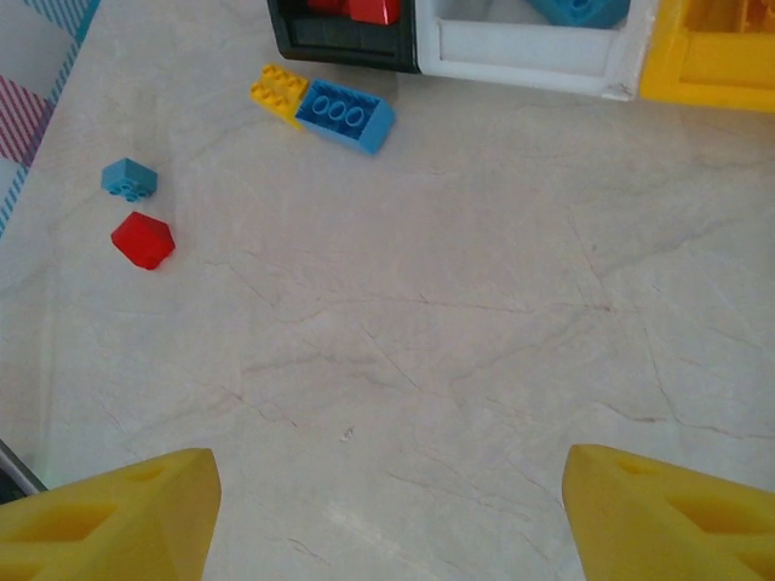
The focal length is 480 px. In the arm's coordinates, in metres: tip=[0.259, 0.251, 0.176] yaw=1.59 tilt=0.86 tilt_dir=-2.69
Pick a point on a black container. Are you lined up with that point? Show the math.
Black container: pixel (308, 35)
Where the gripper would land if lowered vertically: (533, 449)
Gap right in the image ≈ -0.115 m
Gap up in the image ≈ 0.270 m
Image right, in the arm's axes = (cos(yaw), sin(yaw)) = (cos(1.59), sin(1.59)) = (-0.019, 1.000)
Image up, in the arm's axes = (-sin(yaw), cos(yaw)) = (-1.000, -0.019)
Move = gap right × image right + gap up × image up = -0.115 × (-0.019, 1.000) + 0.270 × (-1.000, -0.019) = (-0.268, -0.120) m
Target = tip + move = (0.259, 0.251) + (-0.268, -0.120) = (-0.009, 0.131) m
Length of the move = √((-0.268)² + (-0.120)²) = 0.294 m
Lined up (within 0.02 m)? 0.294 ≥ 0.02, so no
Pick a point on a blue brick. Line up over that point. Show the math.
Blue brick: pixel (351, 118)
Where the gripper would land if lowered vertically: (533, 449)
Gap right in the image ≈ -0.090 m
Gap up in the image ≈ 0.206 m
Image right, in the arm's axes = (cos(yaw), sin(yaw)) = (cos(1.59), sin(1.59)) = (-0.019, 1.000)
Image up, in the arm's axes = (-sin(yaw), cos(yaw)) = (-1.000, -0.019)
Move = gap right × image right + gap up × image up = -0.090 × (-0.019, 1.000) + 0.206 × (-1.000, -0.019) = (-0.204, -0.094) m
Target = tip + move = (0.259, 0.251) + (-0.204, -0.094) = (0.055, 0.157) m
Length of the move = √((-0.204)² + (-0.094)²) = 0.225 m
Already lined up (within 0.02 m)? 0.225 ≥ 0.02, so no
